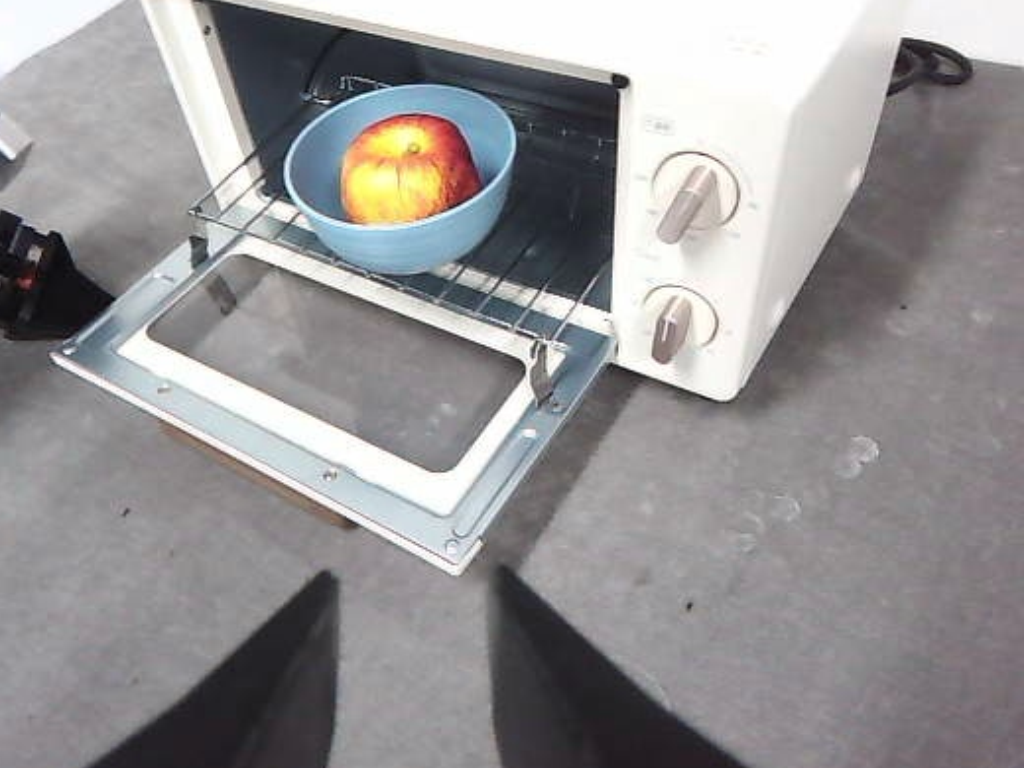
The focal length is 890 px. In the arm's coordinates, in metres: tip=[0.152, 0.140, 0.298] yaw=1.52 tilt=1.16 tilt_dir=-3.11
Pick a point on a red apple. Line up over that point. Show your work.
Red apple: at (410, 168)
Spot straight below the gripper: below the picture
Offset right in the picture: about -0.023 m
Offset up in the picture: about 0.316 m
Picture right, in the arm's axes = (cos(yaw), sin(yaw)) = (cos(1.52), sin(1.52)) = (0.051, 0.999)
Picture up, in the arm's axes = (-sin(yaw), cos(yaw)) = (-0.999, 0.051)
Move = offset right * picture right + offset up * picture up = -0.023 * (0.051, 0.999) + 0.316 * (-0.999, 0.051) = (-0.317, -0.007) m
Target = tip + move = (0.152, 0.140) + (-0.317, -0.007) = (-0.165, 0.133) m
Distance to move = sqrt((-0.317)^2 + (-0.007)^2) = 0.317 m
Already lined up (within 0.02 m)? 0.317 >= 0.02, so no
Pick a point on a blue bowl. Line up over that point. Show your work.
Blue bowl: at (388, 229)
Spot straight below the gripper: below the picture
Offset right in the picture: about -0.035 m
Offset up in the picture: about 0.284 m
Picture right, in the arm's axes = (cos(yaw), sin(yaw)) = (cos(1.52), sin(1.52)) = (0.051, 0.999)
Picture up, in the arm's axes = (-sin(yaw), cos(yaw)) = (-0.999, 0.051)
Move = offset right * picture right + offset up * picture up = -0.035 * (0.051, 0.999) + 0.284 * (-0.999, 0.051) = (-0.286, -0.020) m
Target = tip + move = (0.152, 0.140) + (-0.286, -0.020) = (-0.134, 0.120) m
Distance to move = sqrt((-0.286)^2 + (-0.020)^2) = 0.287 m
Already lined up (within 0.02 m)? 0.287 >= 0.02, so no
